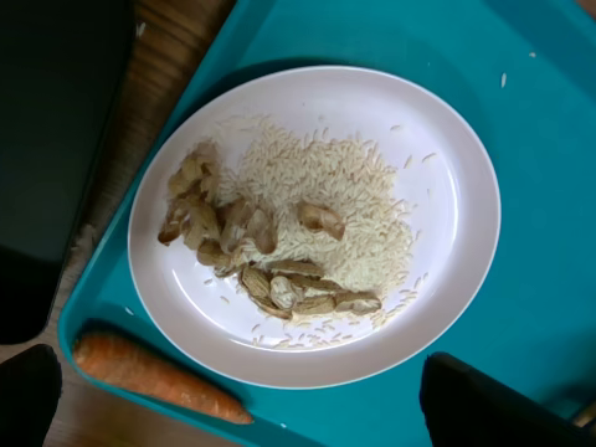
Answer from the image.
how wide would u say the plate at (360, 103) is
In m, please.
Approx. 0.182 m

